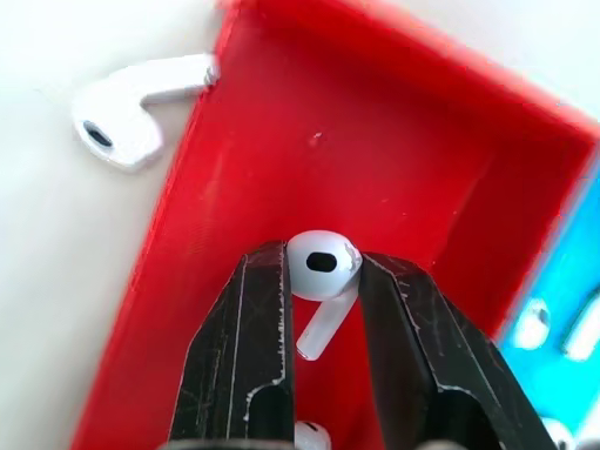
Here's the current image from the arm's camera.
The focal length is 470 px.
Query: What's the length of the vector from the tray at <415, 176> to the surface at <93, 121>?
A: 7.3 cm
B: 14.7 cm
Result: A
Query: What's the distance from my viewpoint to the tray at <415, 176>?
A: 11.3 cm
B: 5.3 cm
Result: A
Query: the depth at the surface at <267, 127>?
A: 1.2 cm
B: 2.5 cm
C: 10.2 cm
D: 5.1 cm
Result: C
